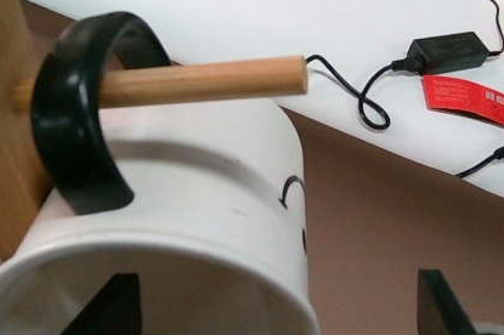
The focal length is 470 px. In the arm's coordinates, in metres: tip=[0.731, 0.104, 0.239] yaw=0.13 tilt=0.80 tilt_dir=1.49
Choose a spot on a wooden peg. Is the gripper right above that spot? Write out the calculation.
Wooden peg: at (205, 81)
Going straight down, the gripper lands at: (281, 282)
Gap right in the image ≈ -0.031 m
Gap up in the image ≈ 0.021 m
Image right, in the arm's axes = (cos(yaw), sin(yaw)) = (cos(0.13), sin(0.13)) = (0.992, 0.130)
Image up, in the arm's axes = (-sin(yaw), cos(yaw)) = (-0.130, 0.992)
Move = gap right · image right + gap up · image up = -0.031 · (0.992, 0.130) + 0.021 · (-0.130, 0.992) = (-0.033, 0.017) m
New position = tip + move = (0.731, 0.104) + (-0.033, 0.017) = (0.698, 0.121) m
Distance to move = √((-0.033)² + 0.017²) = 0.037 m
Lined up (within 0.02 m)? 0.037 ≥ 0.02, so no
